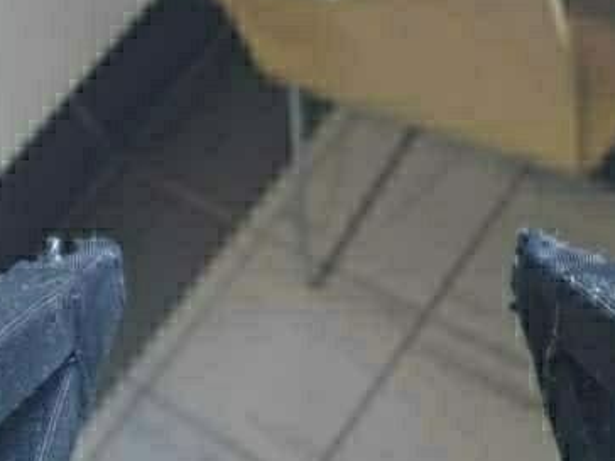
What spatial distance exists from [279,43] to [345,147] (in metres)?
0.595

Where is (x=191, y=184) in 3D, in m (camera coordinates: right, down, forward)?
(-0.171, -0.068, 1.627)

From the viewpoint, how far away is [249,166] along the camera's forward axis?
1.616 m

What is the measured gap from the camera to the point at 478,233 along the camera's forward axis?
145.8cm

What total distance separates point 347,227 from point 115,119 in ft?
1.348

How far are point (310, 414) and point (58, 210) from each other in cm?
52.8

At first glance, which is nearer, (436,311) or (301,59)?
(301,59)

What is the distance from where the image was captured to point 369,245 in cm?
149.7

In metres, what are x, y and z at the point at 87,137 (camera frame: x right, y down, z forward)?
(-0.331, -0.140, 1.656)

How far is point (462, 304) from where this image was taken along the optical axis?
4.651 feet

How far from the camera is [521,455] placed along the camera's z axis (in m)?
1.305

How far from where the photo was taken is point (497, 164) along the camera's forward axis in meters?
1.495

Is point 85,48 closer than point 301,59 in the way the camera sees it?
No

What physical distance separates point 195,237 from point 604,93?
0.749 meters

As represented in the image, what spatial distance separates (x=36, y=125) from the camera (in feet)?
5.103

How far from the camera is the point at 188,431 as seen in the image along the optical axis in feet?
4.736

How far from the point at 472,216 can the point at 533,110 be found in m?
0.620

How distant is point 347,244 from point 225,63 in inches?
15.35

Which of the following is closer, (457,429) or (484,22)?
(484,22)

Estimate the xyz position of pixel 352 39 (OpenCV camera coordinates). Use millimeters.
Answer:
(36, -157, 894)

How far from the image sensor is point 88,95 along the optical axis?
1627 mm
